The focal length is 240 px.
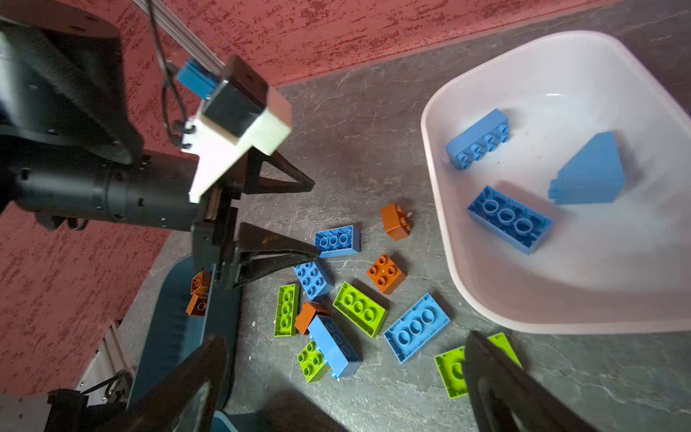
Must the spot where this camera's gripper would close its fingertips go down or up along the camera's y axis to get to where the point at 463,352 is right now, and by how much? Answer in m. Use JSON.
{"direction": "down", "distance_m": 0.071}

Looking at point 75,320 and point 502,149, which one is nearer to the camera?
point 502,149

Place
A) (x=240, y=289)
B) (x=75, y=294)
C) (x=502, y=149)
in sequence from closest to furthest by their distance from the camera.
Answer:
(x=502, y=149) < (x=240, y=289) < (x=75, y=294)

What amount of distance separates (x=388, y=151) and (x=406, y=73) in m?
0.151

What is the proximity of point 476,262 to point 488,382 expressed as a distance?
0.622ft

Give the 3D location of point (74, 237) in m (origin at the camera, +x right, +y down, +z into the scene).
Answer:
(-0.633, 0.061, 0.573)

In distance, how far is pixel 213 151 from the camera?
156 mm

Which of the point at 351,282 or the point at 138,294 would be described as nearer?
the point at 351,282

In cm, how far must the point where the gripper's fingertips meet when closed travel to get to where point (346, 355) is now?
19.2

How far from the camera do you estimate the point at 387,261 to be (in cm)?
28.2

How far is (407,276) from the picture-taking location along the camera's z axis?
282mm

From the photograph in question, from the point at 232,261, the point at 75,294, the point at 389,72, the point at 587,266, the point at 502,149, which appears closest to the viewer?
the point at 232,261

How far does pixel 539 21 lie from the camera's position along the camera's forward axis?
32.2 cm

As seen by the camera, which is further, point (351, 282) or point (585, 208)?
point (351, 282)

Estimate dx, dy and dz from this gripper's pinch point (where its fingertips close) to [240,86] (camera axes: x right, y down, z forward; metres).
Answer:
(-0.053, -0.112, 0.036)

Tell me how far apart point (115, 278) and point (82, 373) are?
23.7 centimetres

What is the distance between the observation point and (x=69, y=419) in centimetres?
34.1

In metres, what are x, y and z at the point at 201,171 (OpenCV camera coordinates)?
(-0.098, -0.025, 0.170)

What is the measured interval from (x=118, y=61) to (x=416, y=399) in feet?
1.113

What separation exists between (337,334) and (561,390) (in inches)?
8.00

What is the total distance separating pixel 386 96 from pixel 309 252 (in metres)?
0.322

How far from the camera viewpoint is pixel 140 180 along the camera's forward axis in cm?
17.3

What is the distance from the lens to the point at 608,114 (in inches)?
8.72

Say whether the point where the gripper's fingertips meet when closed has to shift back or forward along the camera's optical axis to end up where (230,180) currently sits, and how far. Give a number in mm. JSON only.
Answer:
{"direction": "forward", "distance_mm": 103}

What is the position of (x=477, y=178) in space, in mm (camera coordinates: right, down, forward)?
(158, -34, 281)

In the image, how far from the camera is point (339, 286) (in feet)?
1.066

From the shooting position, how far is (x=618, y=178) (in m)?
0.191
